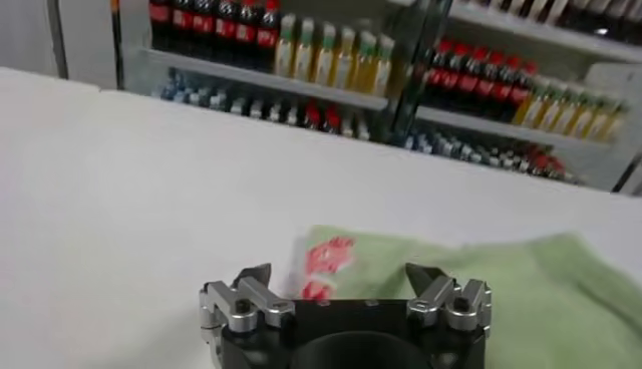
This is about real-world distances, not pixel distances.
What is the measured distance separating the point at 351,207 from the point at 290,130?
0.645ft

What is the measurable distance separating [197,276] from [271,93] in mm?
1261

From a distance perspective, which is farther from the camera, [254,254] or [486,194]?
[486,194]

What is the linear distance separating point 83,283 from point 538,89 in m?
1.492

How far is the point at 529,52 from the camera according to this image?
1.486m

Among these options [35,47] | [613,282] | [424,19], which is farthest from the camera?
[35,47]

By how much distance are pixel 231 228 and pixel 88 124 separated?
0.826ft

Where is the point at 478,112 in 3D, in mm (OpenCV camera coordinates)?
(620, -303, 1294)

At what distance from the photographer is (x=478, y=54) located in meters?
1.210

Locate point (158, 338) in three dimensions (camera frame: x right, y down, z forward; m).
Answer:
(-0.105, 0.096, 0.213)

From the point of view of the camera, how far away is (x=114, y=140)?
38.8 cm

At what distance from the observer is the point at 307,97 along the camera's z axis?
1397 millimetres

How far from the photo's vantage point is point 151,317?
22.3cm

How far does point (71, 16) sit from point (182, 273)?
1.972 meters

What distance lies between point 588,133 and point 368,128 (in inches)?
34.97

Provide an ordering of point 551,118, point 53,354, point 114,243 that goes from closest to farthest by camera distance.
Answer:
point 53,354
point 114,243
point 551,118

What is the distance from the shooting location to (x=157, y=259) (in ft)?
0.862

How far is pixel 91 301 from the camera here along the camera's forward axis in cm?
22.3

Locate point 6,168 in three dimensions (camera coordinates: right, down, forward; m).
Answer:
(-0.299, -0.020, 0.311)

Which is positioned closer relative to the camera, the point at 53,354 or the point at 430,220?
the point at 53,354

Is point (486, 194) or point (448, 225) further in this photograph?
point (486, 194)

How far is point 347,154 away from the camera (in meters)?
0.491

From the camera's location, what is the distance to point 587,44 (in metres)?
1.169
